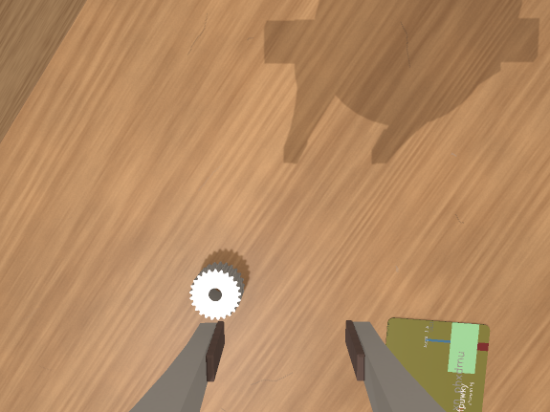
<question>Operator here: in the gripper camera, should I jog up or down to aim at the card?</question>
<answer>I'd say down.</answer>
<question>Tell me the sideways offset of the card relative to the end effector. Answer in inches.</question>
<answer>That's 3.4 in right.</answer>
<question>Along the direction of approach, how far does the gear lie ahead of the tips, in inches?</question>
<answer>I'd say 3.4 in.</answer>
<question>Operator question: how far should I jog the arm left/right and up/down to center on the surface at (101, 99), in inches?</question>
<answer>About 3.8 in left and 3.1 in up.</answer>
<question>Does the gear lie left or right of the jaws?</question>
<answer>Left, as far as I can tell.</answer>
